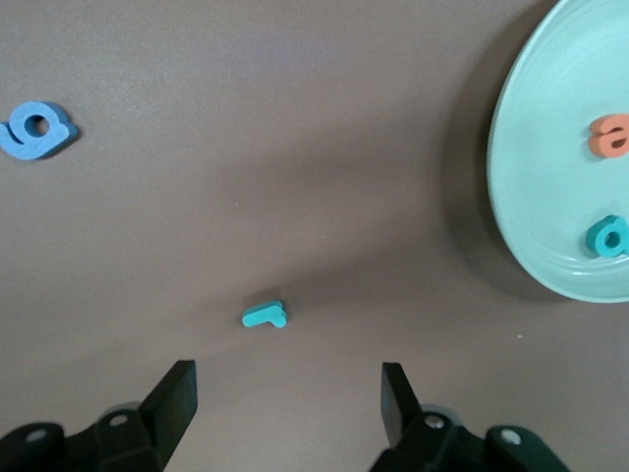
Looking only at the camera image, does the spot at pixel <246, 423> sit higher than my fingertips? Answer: No.
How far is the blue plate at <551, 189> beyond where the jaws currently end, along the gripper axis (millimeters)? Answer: 79 mm ahead.
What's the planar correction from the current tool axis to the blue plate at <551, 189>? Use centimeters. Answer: Move 15.8 cm to the right and 8.1 cm up.
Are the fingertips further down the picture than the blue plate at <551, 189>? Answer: Yes.
